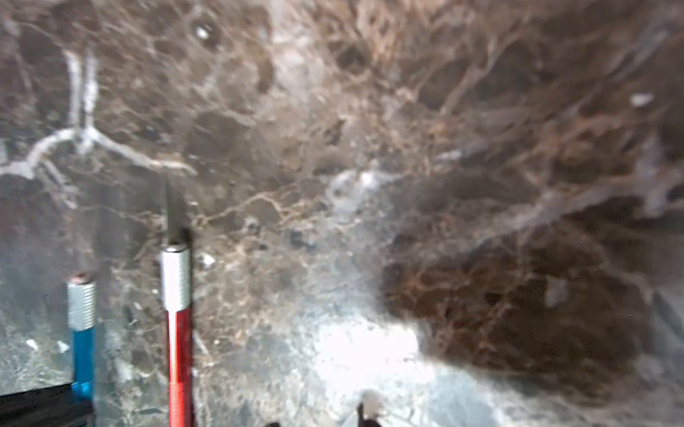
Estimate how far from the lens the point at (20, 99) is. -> 15.3 cm.
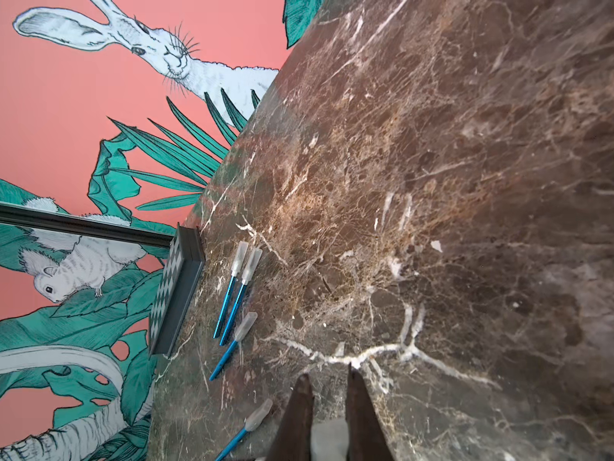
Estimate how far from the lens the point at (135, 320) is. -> 72.2 cm.
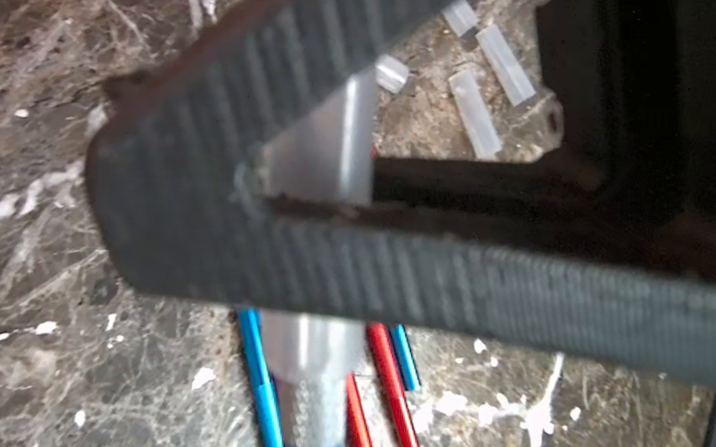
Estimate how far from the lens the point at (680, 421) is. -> 33.0 cm.
